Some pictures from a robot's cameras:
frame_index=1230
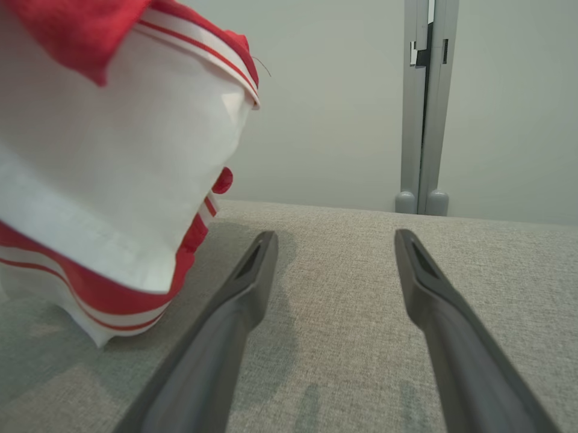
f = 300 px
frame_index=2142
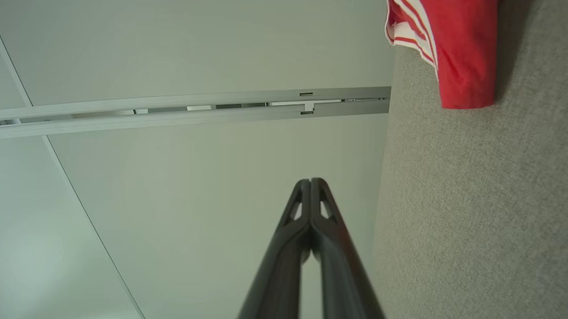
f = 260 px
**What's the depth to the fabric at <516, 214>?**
13.6 centimeters

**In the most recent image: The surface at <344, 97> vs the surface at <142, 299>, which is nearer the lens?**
the surface at <344, 97>

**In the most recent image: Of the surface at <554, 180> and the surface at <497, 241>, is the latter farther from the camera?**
yes

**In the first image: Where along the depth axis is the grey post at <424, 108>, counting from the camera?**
46.7 centimeters

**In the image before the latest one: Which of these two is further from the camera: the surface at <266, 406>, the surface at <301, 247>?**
the surface at <301, 247>

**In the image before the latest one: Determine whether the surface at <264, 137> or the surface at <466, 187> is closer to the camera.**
the surface at <466, 187>

